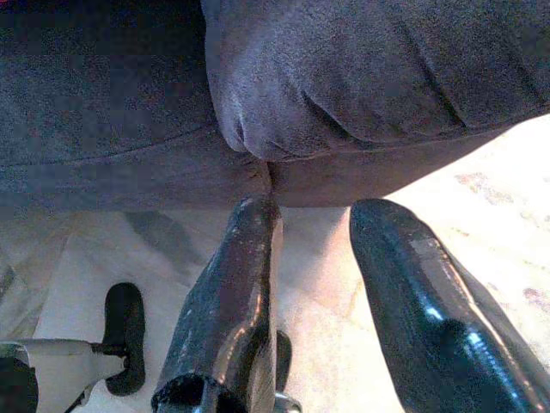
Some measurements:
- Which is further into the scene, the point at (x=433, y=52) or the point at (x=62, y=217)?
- Between the point at (x=433, y=52) and the point at (x=62, y=217), the greater distance from the camera belongs to the point at (x=62, y=217).
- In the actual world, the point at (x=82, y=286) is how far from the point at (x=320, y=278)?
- From the point at (x=82, y=286) to the point at (x=320, y=278) it is 46.0 cm.
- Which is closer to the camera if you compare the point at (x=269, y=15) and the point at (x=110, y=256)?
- In this photo, of the point at (x=269, y=15) and the point at (x=110, y=256), the one closer to the camera is the point at (x=269, y=15).
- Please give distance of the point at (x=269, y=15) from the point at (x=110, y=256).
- Between the point at (x=269, y=15) and the point at (x=110, y=256), the distance is 63.6 cm.
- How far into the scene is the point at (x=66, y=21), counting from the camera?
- Looking through the camera, the point at (x=66, y=21) is about 25.8 cm away.
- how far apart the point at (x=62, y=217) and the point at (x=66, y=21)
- In the real scene, the point at (x=62, y=217) and the point at (x=66, y=21) are separated by 55.5 cm, point to point.
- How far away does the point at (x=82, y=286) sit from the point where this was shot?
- In camera coordinates, the point at (x=82, y=286) has a depth of 67.2 cm.
